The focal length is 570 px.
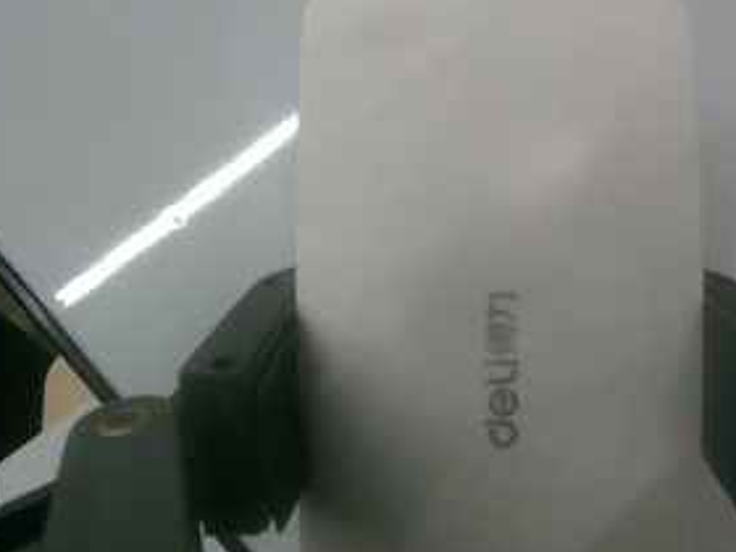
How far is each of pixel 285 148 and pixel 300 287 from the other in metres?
0.035

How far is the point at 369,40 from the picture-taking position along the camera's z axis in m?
0.086

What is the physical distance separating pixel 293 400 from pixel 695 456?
2.38 inches

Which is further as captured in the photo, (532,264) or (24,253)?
(24,253)

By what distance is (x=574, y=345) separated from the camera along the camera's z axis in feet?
0.269

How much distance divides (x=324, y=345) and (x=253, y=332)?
0.46 inches

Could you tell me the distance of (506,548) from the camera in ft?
0.271

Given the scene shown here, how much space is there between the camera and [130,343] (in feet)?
0.371

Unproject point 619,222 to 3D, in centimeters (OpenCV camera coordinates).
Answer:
(3.8, -0.8, 8.1)

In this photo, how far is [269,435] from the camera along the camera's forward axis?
0.248 ft

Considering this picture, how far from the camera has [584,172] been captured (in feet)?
0.269

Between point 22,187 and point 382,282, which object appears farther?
point 22,187

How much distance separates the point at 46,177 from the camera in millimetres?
115

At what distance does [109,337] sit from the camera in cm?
11.3

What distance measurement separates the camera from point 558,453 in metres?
0.082

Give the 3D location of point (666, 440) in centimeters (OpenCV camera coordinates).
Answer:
(4.5, 2.5, 8.1)

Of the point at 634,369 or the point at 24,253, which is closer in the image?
the point at 634,369

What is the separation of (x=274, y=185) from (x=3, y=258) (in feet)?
0.169

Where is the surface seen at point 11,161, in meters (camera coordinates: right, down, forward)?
(-0.067, -0.022, 0.116)

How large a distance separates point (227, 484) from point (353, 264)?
0.034 metres
